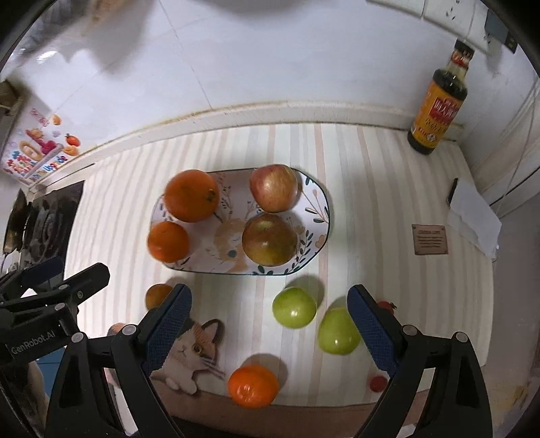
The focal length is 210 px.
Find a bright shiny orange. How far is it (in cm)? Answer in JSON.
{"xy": [167, 241], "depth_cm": 25.5}
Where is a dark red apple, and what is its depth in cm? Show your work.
Pixel: (274, 183)
Edges: (250, 188), (298, 188)
Size in the image = 298 - 250 = 48 px
Physical size ~ 6.0 cm
Distance from the camera = focal length * physical size / size in the image = 210 * 6.0 / 48 = 26.2 cm
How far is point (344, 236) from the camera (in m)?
0.28
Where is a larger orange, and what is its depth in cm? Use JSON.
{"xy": [253, 386], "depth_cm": 19.2}
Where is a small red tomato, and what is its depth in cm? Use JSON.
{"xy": [379, 382], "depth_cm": 20.0}
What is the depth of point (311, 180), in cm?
28.1
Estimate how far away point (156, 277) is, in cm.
30.1
